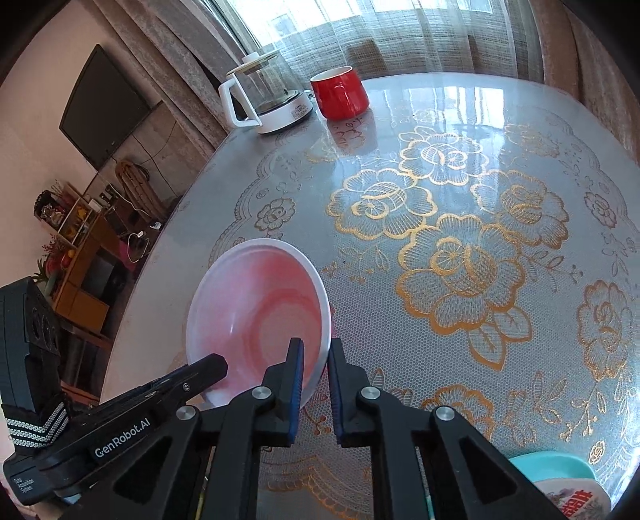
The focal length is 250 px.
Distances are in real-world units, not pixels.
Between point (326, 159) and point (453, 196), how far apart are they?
0.181 meters

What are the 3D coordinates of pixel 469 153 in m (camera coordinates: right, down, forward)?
(0.187, -0.152, 0.224)

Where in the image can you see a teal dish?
[551, 464]

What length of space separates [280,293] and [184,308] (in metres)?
0.163

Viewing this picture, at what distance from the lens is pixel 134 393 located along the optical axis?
12.9cm

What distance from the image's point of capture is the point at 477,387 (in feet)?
0.413

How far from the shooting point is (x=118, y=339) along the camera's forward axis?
318mm

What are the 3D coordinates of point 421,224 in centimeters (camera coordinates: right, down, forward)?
(9.7, -5.0, 20.5)

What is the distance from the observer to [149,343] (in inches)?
10.82

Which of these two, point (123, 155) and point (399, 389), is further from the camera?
point (123, 155)

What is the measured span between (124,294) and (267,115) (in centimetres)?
249.5

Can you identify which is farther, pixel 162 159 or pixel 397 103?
pixel 162 159

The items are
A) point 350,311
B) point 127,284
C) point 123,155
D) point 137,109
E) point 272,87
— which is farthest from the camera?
point 127,284

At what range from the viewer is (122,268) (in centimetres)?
219.3

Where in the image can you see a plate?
(576, 500)

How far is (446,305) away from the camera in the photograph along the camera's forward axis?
0.535 ft

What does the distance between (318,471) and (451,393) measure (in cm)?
10.7

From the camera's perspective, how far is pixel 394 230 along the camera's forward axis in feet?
0.699

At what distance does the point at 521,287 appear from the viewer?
0.464 ft
